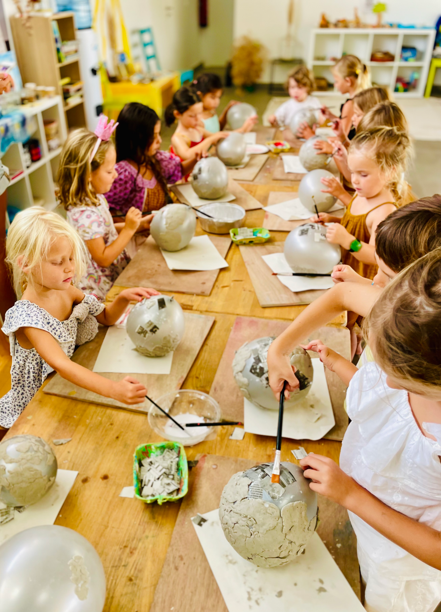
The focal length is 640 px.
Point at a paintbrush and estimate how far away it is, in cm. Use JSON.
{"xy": [279, 438], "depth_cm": 126.4}
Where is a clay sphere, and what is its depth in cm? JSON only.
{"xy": [268, 514], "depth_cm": 114.4}
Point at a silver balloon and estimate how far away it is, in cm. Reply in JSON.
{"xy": [259, 375], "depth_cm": 143.0}
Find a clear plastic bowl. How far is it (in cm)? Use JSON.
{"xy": [183, 407], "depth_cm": 150.0}
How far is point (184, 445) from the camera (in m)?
1.397
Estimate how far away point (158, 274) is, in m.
2.001
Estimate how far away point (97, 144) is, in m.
1.986
